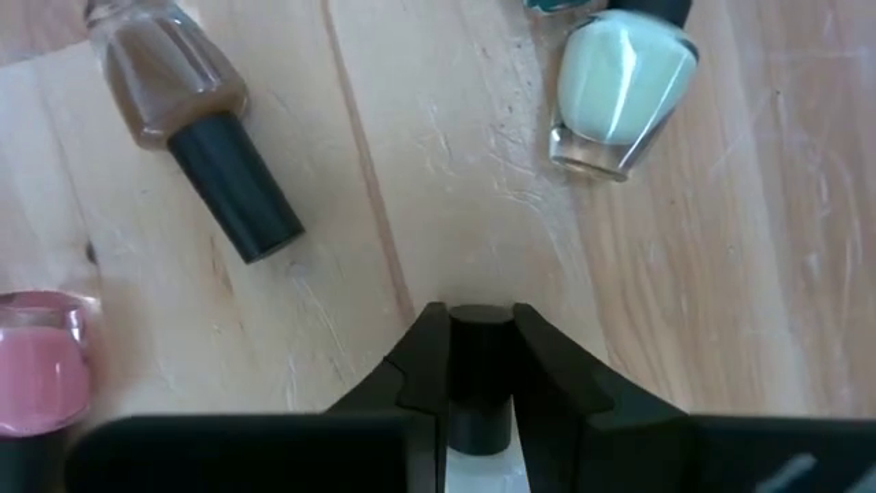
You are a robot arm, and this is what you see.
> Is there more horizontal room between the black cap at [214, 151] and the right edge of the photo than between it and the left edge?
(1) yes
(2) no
1
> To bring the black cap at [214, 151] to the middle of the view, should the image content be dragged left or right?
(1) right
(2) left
1
